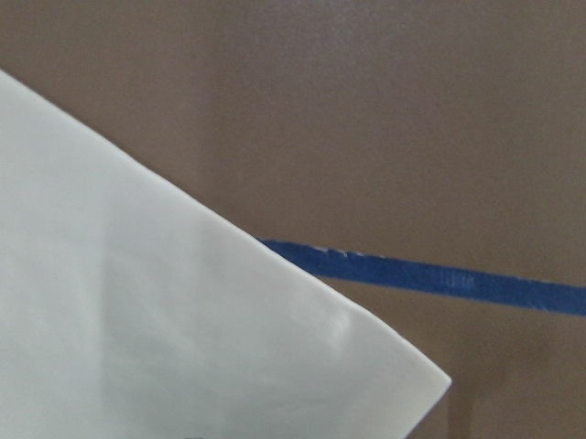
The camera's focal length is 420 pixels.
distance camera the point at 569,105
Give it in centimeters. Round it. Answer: 14 cm.
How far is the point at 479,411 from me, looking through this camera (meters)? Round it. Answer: 0.15 m.
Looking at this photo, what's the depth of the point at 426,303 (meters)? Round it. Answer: 0.15 m.
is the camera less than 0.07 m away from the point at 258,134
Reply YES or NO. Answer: NO.
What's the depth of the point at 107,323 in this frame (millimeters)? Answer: 146 mm.
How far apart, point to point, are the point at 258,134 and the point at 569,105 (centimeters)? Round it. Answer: 11 cm.
